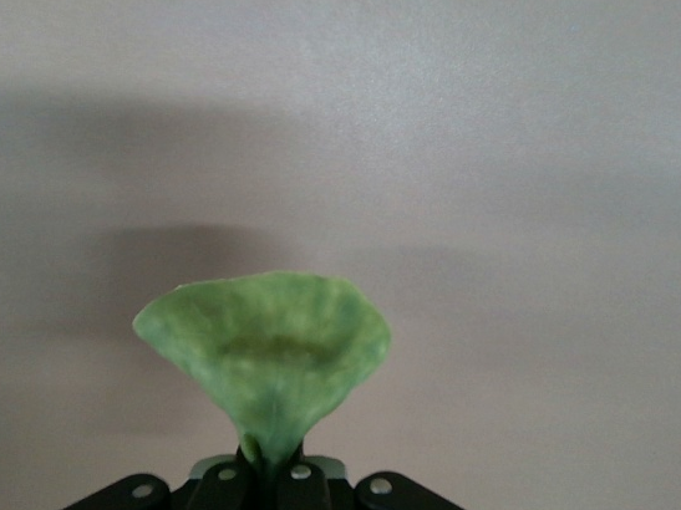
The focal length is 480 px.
The true width of the wrinkly green lettuce is 0.056m.
The wrinkly green lettuce lies at roughly 0.151m from the camera.
